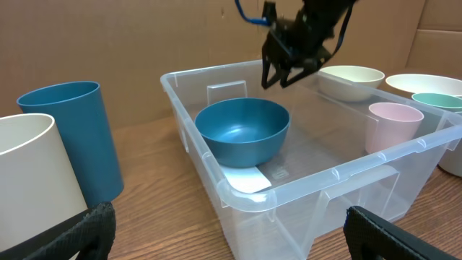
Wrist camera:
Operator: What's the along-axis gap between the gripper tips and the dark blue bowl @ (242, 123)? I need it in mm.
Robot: The along-axis distance from the fingertips to the dark blue bowl @ (242, 123) works out to 373 mm.
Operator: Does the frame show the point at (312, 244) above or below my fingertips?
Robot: The point at (312, 244) appears below the fingertips in the frame.
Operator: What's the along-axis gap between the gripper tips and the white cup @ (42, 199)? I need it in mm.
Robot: The along-axis distance from the fingertips to the white cup @ (42, 199) works out to 88 mm.
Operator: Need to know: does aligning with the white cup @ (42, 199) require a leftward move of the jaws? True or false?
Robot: True
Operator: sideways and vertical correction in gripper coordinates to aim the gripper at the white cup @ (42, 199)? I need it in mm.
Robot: To center the white cup @ (42, 199) on the tool axis, the gripper moves 169 mm left and 74 mm down.
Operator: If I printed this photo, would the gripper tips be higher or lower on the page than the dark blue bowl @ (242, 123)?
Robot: In the photo, the gripper tips appear lower than the dark blue bowl @ (242, 123).
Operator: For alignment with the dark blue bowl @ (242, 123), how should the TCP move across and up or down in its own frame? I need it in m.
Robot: The in-plane displacement from the gripper axis to the dark blue bowl @ (242, 123) amounts to 0.022 m right and 0.129 m down.
